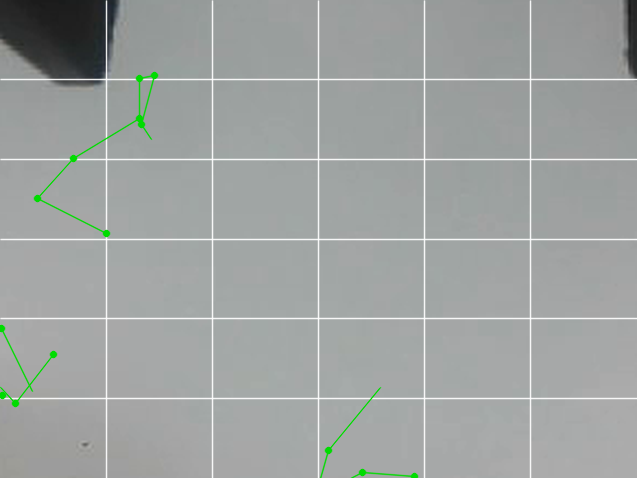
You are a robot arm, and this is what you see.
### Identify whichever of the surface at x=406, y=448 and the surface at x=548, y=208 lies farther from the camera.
the surface at x=406, y=448

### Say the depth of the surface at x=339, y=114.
36.3 cm

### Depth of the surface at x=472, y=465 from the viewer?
43.8 cm

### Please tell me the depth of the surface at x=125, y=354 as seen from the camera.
42.4 cm

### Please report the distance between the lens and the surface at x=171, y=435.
44.4 cm

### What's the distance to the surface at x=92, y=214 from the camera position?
39.1 cm

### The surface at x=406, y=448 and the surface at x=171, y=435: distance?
9.6 cm

